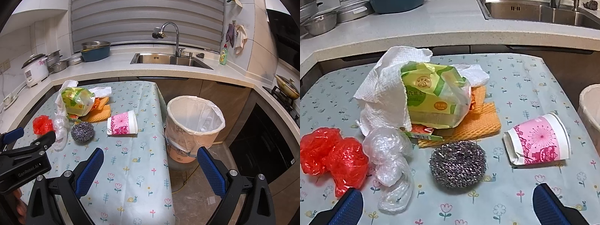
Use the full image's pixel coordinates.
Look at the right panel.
Find the true width of the steel scourer at (458,164). Use a full sentence. Answer: The real width of the steel scourer at (458,164) is roughly 73 mm.
Camera-to-red bag at (332,158) range? Use a full sentence. Answer: The camera is separated from the red bag at (332,158) by 289 mm.
